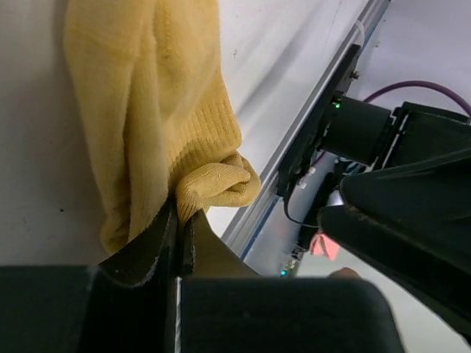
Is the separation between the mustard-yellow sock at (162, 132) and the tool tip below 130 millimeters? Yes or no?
Yes.
